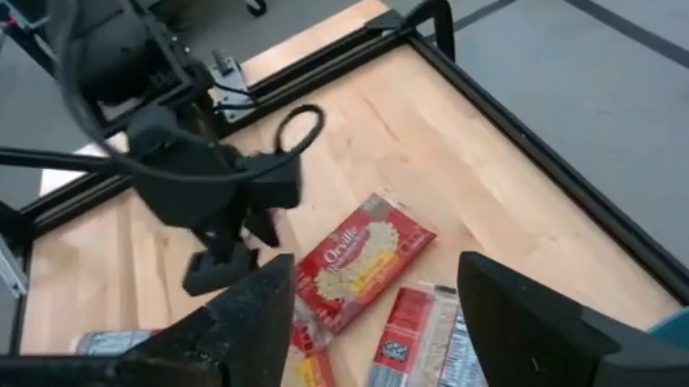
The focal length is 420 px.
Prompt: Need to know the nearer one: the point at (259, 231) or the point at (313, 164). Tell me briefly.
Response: The point at (259, 231) is in front.

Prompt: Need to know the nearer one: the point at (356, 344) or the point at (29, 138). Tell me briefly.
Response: The point at (356, 344) is in front.

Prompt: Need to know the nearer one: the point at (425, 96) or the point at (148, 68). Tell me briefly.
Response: The point at (148, 68) is in front.

